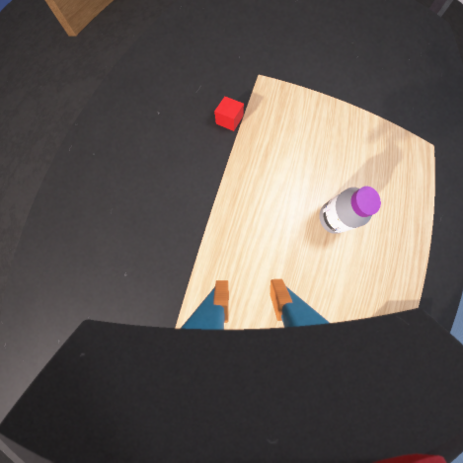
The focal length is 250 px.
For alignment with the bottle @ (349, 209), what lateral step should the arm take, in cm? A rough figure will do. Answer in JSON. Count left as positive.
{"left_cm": -11}

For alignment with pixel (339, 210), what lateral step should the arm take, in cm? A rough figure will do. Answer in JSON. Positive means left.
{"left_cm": -11}

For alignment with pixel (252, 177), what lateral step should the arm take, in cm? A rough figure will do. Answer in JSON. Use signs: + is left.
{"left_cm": -2}

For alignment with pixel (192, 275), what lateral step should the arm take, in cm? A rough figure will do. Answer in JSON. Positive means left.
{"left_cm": 6}

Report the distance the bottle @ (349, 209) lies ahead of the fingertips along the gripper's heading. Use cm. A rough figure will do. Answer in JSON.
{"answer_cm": 11}

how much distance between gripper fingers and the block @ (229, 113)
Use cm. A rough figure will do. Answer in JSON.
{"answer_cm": 25}

